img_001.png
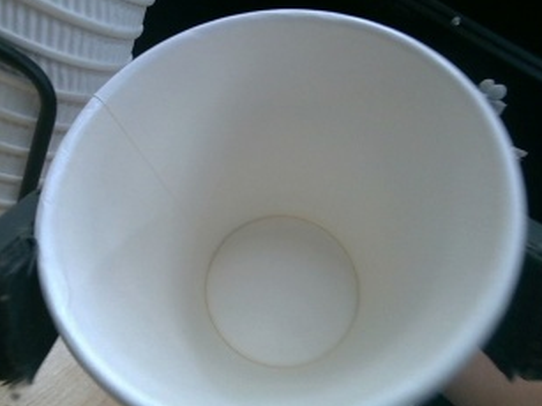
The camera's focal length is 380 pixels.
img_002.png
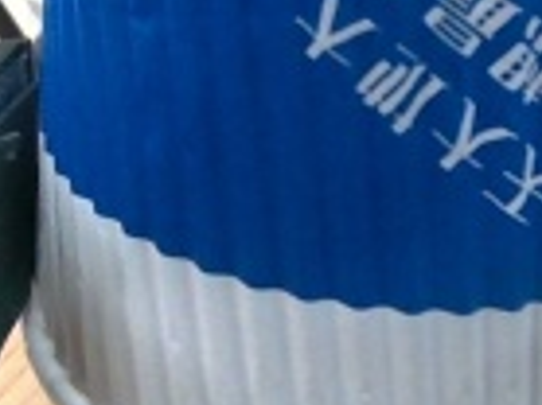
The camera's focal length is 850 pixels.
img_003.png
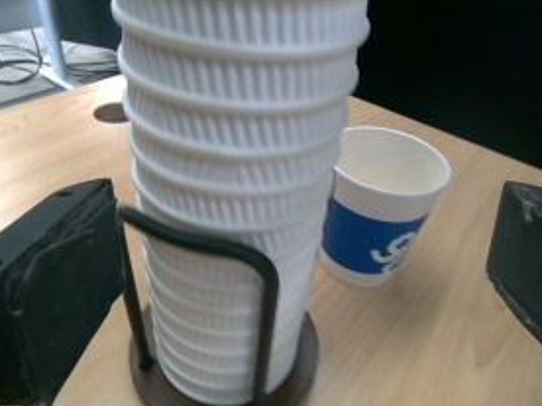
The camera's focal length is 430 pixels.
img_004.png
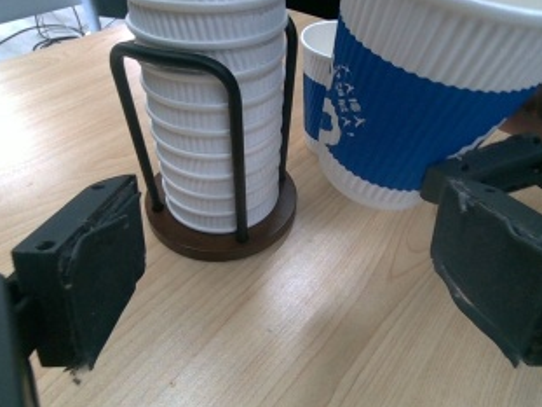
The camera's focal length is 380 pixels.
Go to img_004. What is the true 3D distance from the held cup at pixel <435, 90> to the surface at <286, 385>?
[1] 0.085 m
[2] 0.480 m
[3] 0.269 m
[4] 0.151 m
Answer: [4] 0.151 m
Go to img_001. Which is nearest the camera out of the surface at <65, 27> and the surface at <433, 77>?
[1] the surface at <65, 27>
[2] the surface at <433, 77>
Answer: [2] the surface at <433, 77>
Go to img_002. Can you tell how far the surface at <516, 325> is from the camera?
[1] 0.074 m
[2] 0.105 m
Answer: [1] 0.074 m
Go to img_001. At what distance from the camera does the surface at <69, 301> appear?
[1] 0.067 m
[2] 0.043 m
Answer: [1] 0.067 m
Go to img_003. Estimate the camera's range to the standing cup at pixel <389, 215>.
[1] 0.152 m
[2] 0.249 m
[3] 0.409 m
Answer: [2] 0.249 m
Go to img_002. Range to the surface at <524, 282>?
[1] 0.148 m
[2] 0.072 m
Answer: [2] 0.072 m
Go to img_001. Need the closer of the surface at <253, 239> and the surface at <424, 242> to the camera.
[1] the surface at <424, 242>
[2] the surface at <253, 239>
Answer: [1] the surface at <424, 242>
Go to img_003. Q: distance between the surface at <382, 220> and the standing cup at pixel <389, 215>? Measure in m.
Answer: 0.007 m.
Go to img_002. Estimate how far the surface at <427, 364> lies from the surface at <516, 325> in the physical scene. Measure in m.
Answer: 0.008 m.
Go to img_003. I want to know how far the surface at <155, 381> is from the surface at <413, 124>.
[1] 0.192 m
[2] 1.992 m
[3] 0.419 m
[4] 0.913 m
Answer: [3] 0.419 m
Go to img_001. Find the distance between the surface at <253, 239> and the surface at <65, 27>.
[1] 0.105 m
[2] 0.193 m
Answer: [1] 0.105 m
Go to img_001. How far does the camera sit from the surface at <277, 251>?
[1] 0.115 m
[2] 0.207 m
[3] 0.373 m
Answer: [1] 0.115 m
